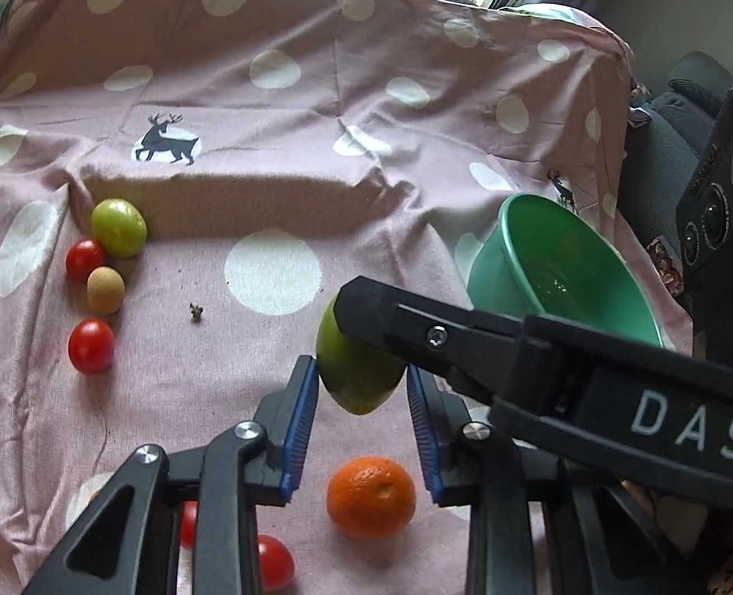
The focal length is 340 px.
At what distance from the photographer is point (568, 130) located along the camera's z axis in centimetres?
48.3

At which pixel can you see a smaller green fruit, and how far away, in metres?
(118,228), 0.168 metres

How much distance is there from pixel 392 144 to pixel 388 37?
238mm

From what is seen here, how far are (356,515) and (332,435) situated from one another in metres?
0.055

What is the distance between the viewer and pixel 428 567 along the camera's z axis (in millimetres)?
136

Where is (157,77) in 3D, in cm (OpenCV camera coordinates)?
(-26.2, -26.9, 30.1)

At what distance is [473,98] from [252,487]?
589 millimetres

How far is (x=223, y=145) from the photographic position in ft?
0.903

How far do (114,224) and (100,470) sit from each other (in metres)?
0.143

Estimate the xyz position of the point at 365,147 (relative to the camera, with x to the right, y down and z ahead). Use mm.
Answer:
(-1, -139, 299)

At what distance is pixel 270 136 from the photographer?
306 mm

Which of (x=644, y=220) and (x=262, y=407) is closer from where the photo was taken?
(x=262, y=407)

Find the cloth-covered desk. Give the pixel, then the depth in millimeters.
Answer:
(266,194), 234 millimeters

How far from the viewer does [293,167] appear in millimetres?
254

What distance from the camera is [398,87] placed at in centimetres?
43.0

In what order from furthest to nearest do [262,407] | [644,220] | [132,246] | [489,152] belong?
[644,220]
[489,152]
[132,246]
[262,407]

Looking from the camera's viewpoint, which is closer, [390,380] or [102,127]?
[390,380]

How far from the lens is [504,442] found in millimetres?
74

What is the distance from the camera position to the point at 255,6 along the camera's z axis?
1.079ft

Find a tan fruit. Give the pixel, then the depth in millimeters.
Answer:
[105, 289], 152 millimeters

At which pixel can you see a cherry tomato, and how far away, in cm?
(275, 563), 11.0 cm
